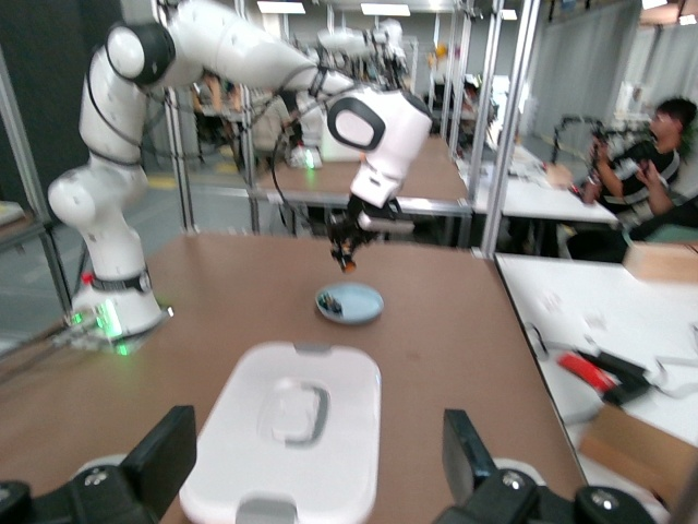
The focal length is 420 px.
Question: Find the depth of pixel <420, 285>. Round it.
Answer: roughly 133 cm

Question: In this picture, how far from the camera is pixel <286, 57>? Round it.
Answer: roughly 72 cm

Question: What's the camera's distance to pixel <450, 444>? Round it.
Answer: roughly 14 cm

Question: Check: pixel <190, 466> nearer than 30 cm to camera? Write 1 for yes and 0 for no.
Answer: 1

